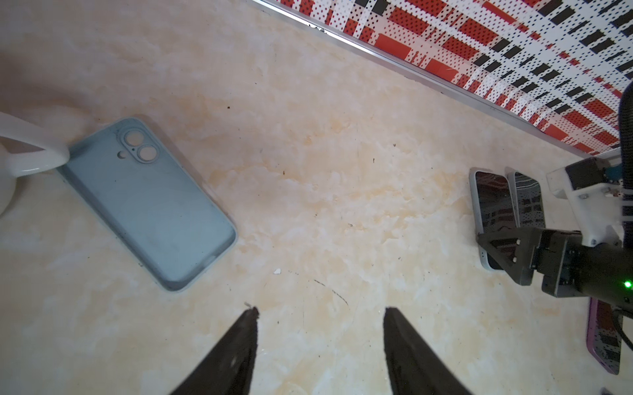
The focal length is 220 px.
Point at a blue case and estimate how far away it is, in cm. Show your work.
Position in the image: (147, 201)
Edge pixels: (90, 135), (208, 266)
Size in pixels = √((208 - 90)² + (266 - 135)²) = 176 px
Real size ≈ 15.1 cm
Depth = focal length · real size / size in pixels = 220 · 15.1 / 176 = 18.9 cm
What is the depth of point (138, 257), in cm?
18.8
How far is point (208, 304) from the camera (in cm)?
20.2
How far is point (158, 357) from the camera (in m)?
0.182
